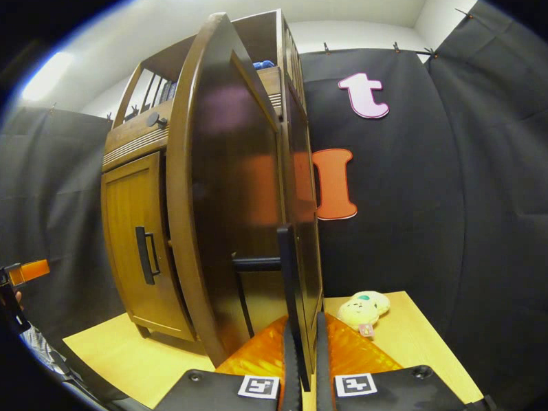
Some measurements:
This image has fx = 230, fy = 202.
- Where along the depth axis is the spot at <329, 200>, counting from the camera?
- Approx. 84.4 centimeters
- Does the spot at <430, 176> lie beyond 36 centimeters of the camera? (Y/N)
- Y
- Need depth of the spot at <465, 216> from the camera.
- Approx. 63.7 centimeters
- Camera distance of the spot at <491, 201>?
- Approx. 50.3 centimeters
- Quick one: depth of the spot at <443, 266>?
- Approx. 66.8 centimeters
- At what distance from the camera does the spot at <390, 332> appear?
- Approx. 46.9 centimeters
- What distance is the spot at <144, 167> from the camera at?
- Approx. 46.2 centimeters
